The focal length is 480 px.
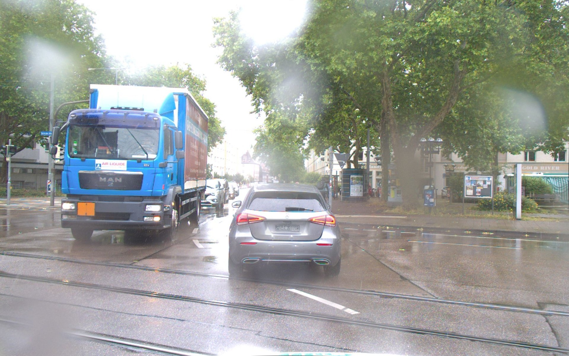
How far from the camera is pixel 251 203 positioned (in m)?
6.92

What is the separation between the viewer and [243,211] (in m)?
6.97

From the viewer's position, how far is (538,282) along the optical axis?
24.8ft

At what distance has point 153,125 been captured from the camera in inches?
431

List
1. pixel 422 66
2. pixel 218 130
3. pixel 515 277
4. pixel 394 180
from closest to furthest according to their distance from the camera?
pixel 515 277, pixel 422 66, pixel 394 180, pixel 218 130

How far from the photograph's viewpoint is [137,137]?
42.0 feet

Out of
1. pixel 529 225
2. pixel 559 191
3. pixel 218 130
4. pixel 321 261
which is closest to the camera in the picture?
pixel 321 261

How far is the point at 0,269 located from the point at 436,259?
7982mm

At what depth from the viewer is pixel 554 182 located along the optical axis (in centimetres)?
3961

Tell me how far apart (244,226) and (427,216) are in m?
17.7

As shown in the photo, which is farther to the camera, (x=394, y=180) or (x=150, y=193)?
(x=394, y=180)

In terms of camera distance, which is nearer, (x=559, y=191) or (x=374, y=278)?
(x=374, y=278)

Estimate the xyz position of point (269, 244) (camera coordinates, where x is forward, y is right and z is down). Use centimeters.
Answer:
(686, -29, 95)

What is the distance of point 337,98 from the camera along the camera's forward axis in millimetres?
40939

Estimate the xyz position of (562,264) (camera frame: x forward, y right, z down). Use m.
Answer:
(9.61, 5.48, 1.71)

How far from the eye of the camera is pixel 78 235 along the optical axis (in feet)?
33.8

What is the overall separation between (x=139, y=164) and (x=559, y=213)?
23.0 m

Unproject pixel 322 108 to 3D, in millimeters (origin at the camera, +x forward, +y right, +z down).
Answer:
(41251, 2900, -5492)

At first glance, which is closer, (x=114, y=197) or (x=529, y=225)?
(x=114, y=197)

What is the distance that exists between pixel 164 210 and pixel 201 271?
349cm

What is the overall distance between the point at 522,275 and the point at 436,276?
4.88ft

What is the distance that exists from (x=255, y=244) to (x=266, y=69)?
1827 cm

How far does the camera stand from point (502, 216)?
2341 centimetres
